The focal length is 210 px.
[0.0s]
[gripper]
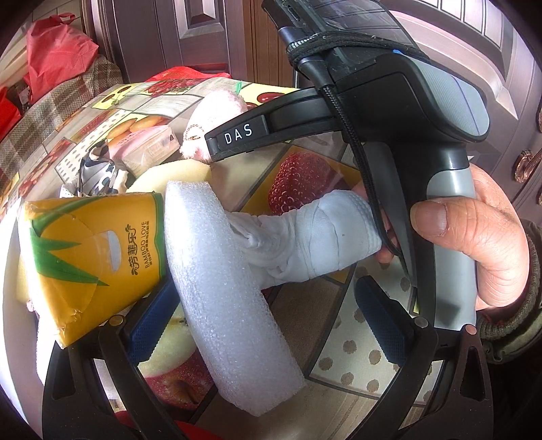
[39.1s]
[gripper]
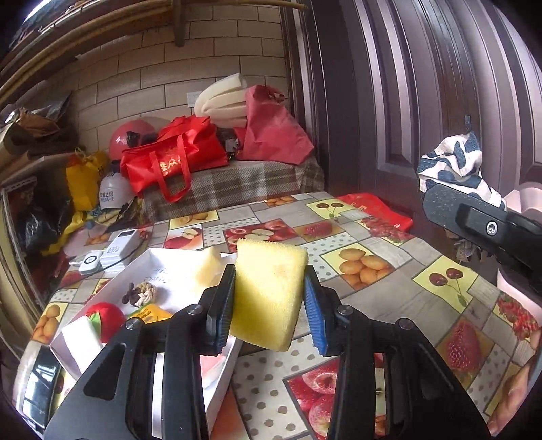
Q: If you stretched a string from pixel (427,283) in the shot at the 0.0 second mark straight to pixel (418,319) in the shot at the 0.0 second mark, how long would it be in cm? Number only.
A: 2.3
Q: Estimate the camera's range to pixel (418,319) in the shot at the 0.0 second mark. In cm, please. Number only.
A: 6.2
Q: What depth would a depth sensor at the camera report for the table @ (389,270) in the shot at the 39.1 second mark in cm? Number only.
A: 32.0
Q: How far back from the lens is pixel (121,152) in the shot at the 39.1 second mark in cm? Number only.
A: 66.8
